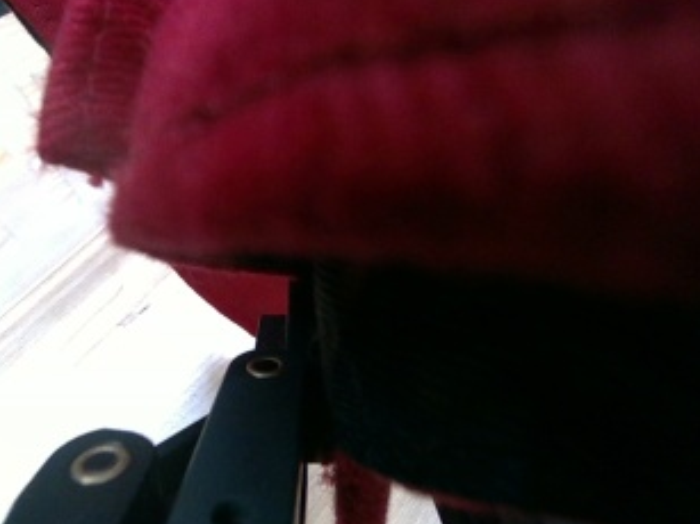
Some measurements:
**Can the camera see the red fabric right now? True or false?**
true

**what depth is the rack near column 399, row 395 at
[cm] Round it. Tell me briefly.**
I don't see the rack anywhere in the frame.

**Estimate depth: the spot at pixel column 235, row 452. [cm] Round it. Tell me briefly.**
I'd say 6 cm.

